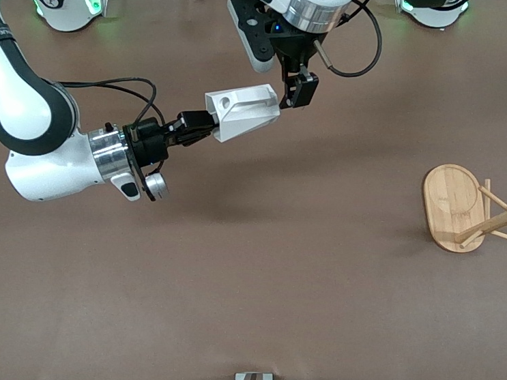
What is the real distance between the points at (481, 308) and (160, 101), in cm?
94.4
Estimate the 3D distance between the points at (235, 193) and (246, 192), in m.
0.028
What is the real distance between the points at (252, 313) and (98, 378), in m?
0.364
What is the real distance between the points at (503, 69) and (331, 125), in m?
0.513
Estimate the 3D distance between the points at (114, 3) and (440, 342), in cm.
125.9
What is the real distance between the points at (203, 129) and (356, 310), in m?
0.576
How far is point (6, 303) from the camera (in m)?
1.038
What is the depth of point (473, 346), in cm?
98.8
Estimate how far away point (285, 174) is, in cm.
113.7
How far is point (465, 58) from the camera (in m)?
1.249
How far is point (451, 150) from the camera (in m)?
1.149
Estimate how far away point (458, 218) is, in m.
1.070
